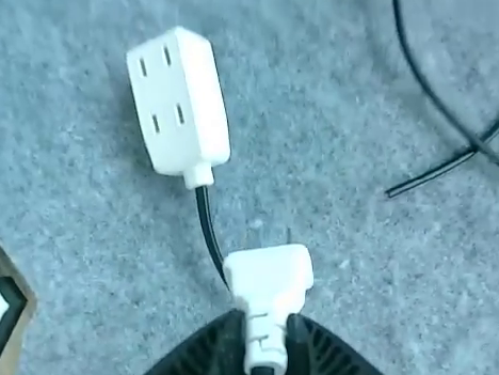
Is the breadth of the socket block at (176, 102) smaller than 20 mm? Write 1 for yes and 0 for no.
0
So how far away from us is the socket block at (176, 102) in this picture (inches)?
Around 7.2 in
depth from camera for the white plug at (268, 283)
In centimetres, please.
Around 13.1 cm
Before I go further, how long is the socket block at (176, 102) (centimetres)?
Around 5.9 cm
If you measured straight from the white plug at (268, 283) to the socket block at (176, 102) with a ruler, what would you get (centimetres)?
Around 9.2 cm
